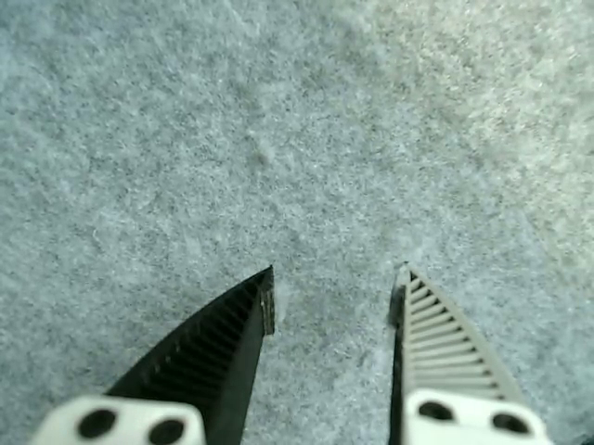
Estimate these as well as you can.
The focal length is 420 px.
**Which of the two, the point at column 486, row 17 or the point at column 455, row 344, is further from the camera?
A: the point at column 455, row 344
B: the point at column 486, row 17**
B

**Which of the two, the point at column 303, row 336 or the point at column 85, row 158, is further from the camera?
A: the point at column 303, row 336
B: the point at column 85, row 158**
A

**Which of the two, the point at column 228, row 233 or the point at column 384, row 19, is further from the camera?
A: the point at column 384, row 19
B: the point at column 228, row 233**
B

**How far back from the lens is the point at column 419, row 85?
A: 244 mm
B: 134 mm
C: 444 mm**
B

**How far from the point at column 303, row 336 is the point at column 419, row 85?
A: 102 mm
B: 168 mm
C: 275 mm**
A

